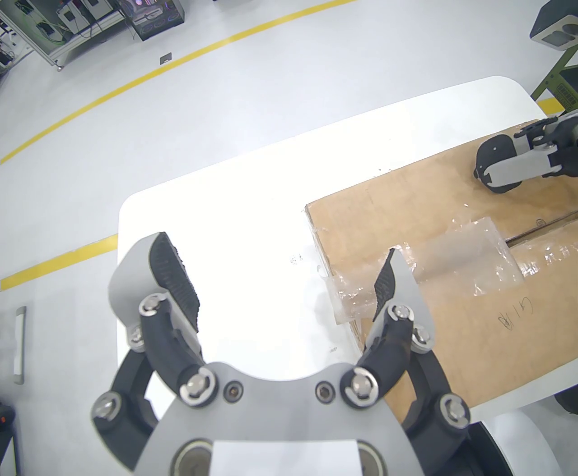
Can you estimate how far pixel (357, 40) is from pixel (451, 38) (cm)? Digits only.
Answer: 61
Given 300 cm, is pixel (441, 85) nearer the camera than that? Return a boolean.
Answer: true
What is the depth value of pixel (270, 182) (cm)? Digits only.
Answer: 47
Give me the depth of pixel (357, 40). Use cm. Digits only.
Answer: 138
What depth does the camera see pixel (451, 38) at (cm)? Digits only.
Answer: 125
